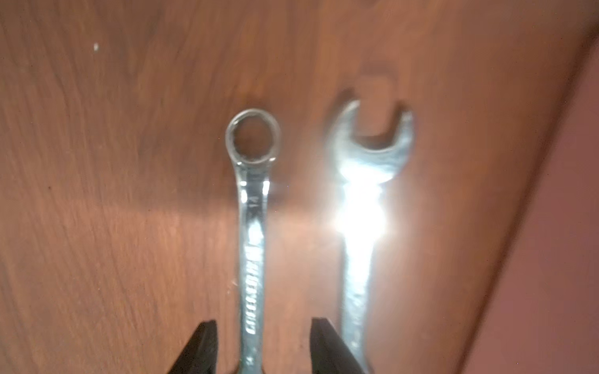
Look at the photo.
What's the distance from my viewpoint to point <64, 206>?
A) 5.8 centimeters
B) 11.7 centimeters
B) 11.7 centimeters
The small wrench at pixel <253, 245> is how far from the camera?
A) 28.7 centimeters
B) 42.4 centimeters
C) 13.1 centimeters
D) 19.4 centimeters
C) 13.1 centimeters
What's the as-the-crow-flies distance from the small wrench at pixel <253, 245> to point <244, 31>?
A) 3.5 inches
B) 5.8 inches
A) 3.5 inches
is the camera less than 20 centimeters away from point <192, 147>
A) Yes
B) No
A) Yes
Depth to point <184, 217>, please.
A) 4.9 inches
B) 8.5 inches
A) 4.9 inches
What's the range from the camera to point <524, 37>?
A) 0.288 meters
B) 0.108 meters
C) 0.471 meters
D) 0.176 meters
B) 0.108 meters
